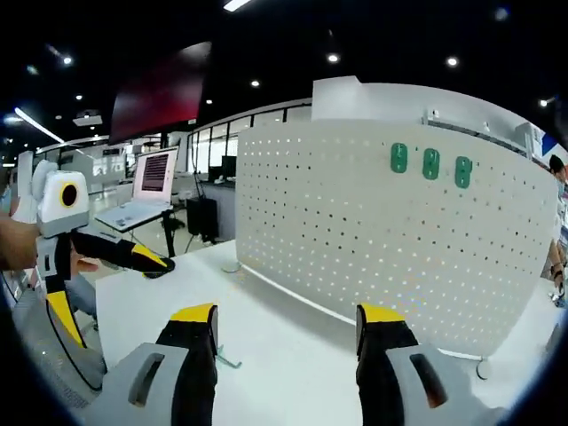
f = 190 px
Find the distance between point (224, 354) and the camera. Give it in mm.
I'd estimate 234 millimetres.
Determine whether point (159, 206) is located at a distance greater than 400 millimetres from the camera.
Yes.
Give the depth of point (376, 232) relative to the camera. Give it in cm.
It's roughly 27.2 centimetres from the lens.
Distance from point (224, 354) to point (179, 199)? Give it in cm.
It comes to 479.5 centimetres.
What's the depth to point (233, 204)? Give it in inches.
Its depth is about 89.8 inches.
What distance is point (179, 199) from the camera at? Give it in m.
4.188 metres from the camera.
